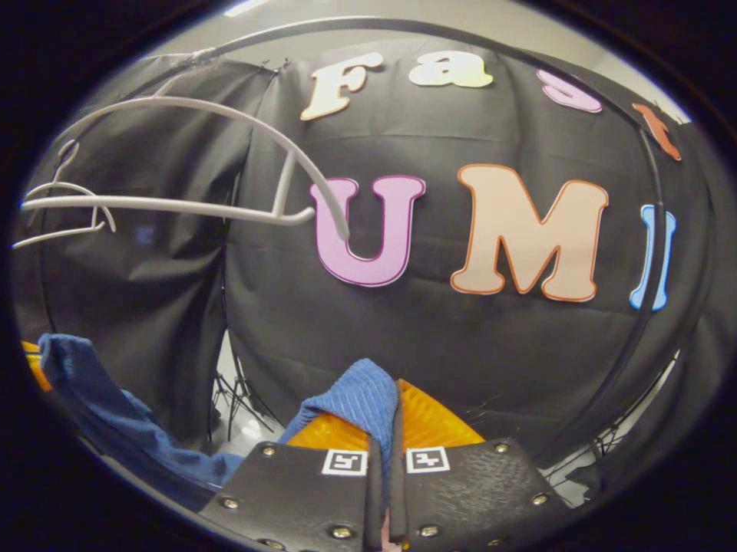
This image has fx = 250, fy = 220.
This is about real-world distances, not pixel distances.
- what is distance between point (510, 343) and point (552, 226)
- 30.3 centimeters.
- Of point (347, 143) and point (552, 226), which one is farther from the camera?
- Point (347, 143).
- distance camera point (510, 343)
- 46.0 centimeters.
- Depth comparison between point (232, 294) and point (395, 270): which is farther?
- Point (232, 294).
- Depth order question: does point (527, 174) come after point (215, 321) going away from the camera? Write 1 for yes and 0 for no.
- 0
